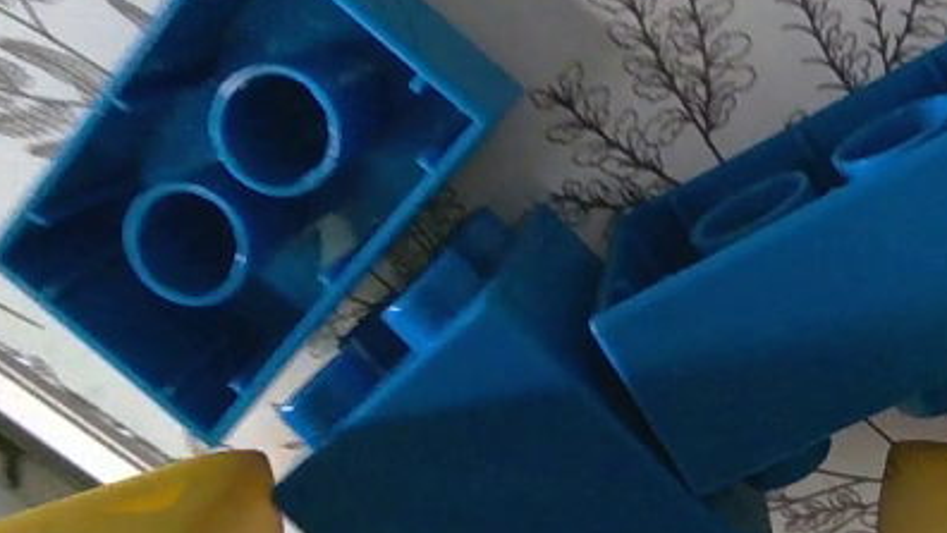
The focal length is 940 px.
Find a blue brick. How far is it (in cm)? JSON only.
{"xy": [223, 120], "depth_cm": 9.2}
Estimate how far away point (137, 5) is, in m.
0.113
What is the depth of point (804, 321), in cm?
7.8
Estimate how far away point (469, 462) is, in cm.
8.2
